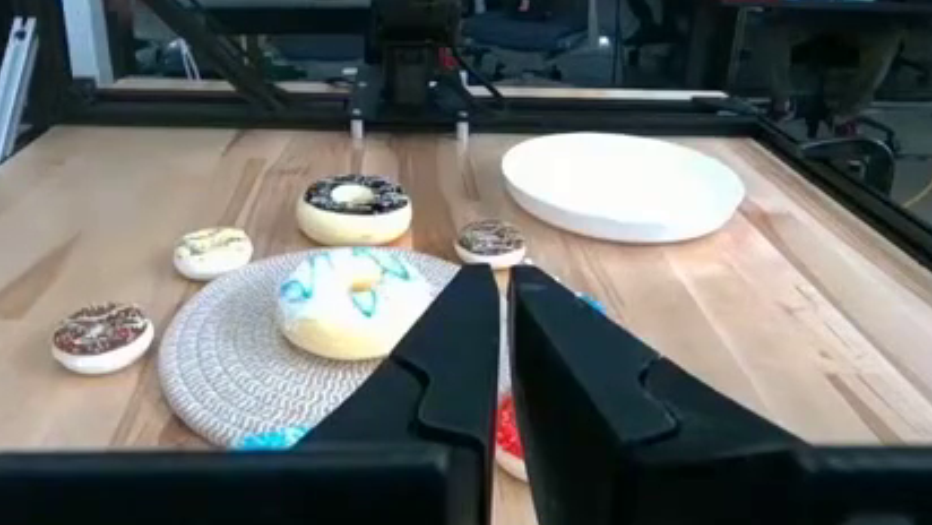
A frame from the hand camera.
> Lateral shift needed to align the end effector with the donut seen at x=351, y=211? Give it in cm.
The sideways correction needed to align the end effector with the donut seen at x=351, y=211 is 7.2 centimetres left.
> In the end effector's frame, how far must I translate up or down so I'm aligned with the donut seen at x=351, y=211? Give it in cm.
The TCP, moving up or down in the gripper's frame to center on the donut seen at x=351, y=211, needs to go 15.1 centimetres down.
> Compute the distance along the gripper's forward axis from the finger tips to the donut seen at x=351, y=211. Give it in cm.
For the fingertips to be even with the donut seen at x=351, y=211, the arm must advance 37.0 centimetres.
